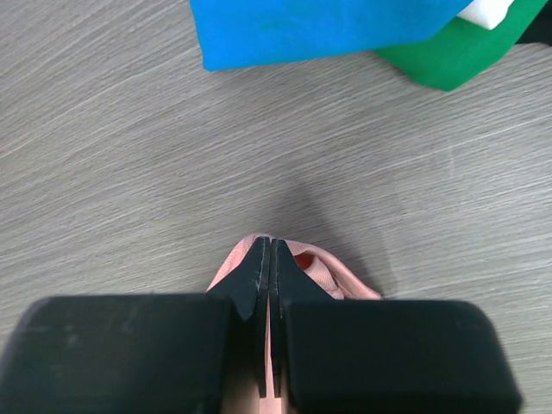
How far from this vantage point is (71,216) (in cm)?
30.4

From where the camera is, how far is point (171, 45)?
0.247 metres

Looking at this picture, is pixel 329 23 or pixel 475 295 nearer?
pixel 329 23

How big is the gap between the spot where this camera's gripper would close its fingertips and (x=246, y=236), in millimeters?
112

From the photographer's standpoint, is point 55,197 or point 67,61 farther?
point 55,197

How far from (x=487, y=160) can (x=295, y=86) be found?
0.436ft

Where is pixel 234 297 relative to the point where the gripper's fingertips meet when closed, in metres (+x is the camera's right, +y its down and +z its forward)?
(-0.008, 0.005, -0.065)

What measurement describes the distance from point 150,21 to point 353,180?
0.189 meters

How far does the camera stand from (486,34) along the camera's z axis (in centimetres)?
15.8

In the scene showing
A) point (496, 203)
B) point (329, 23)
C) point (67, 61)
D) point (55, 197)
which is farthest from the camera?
point (55, 197)

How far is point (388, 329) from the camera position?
33 millimetres

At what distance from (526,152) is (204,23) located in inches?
8.27

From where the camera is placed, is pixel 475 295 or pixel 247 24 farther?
pixel 475 295

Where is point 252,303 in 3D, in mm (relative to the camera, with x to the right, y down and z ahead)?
(-6, 23, 79)

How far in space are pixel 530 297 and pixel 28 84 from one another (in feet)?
1.378

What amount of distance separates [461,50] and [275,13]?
3.67 inches

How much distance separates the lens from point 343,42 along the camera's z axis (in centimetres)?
14.7

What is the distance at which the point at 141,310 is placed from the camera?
0.034 m

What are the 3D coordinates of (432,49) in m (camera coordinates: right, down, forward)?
(0.077, -0.078, 0.166)

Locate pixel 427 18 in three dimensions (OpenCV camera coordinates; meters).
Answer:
(0.055, -0.069, 0.122)

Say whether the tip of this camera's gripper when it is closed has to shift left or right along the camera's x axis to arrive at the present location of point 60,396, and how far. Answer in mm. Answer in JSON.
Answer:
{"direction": "left", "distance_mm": 16}

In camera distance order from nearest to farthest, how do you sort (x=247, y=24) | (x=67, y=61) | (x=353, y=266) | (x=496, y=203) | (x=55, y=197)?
(x=247, y=24), (x=496, y=203), (x=353, y=266), (x=67, y=61), (x=55, y=197)

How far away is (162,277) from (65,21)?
0.727ft

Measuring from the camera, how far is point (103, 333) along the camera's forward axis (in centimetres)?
3.2

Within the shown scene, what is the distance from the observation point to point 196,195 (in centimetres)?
26.7

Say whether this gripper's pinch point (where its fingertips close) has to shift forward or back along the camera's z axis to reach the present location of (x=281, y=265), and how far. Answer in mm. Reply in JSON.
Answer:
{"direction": "back", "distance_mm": 39}

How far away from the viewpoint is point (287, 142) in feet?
0.788
